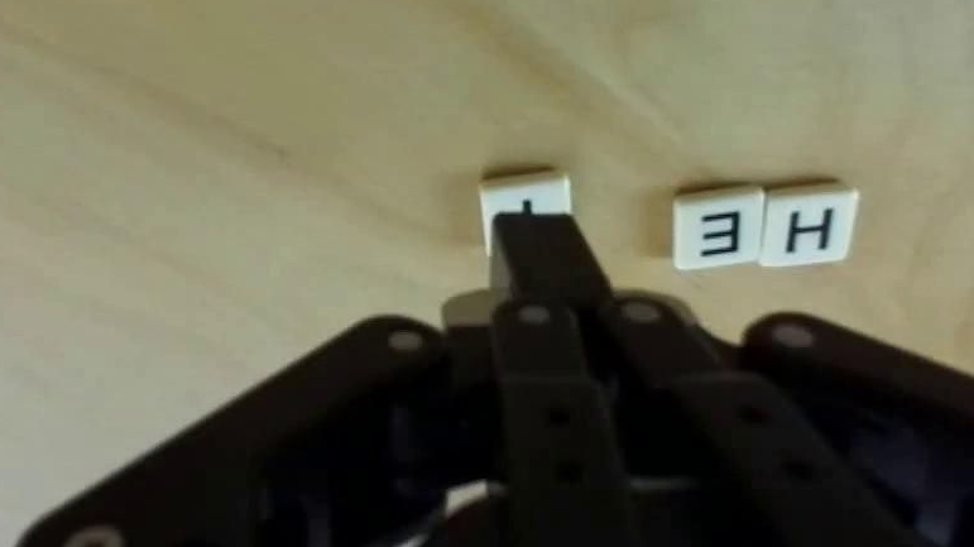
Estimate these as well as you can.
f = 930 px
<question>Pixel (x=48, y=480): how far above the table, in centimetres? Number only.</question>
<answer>0.0</answer>
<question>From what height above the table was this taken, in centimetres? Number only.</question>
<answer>16.5</answer>
